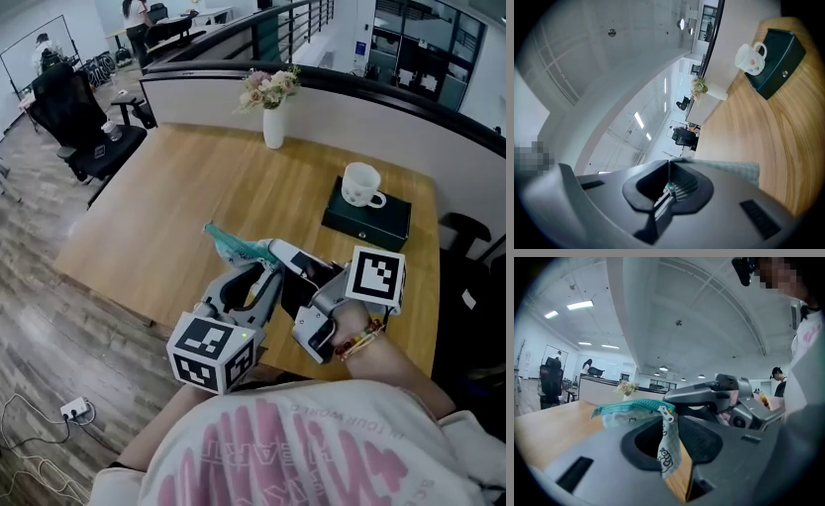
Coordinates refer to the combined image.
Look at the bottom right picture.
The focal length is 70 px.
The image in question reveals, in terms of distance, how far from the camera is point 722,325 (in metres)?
1.960

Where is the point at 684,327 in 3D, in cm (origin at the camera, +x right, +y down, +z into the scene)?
(56.9, -210.6, 248.9)

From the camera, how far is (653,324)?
8.075ft

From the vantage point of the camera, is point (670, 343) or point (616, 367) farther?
point (616, 367)

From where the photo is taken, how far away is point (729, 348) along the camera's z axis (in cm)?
292.2

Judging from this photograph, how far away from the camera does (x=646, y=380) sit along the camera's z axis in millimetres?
6021

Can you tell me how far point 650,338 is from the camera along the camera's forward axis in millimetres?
3341

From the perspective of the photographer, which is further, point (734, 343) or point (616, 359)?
point (616, 359)

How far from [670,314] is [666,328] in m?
0.715

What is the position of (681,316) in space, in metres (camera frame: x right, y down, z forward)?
(0.413, -2.206, 2.030)

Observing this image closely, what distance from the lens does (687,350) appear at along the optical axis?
3892 mm

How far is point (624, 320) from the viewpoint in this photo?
1.021 metres

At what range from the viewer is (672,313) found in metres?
1.960

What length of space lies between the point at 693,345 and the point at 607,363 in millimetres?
5178

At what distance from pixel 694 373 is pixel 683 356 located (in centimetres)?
229.7

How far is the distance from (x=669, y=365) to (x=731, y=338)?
4413 mm

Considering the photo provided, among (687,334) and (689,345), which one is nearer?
(687,334)
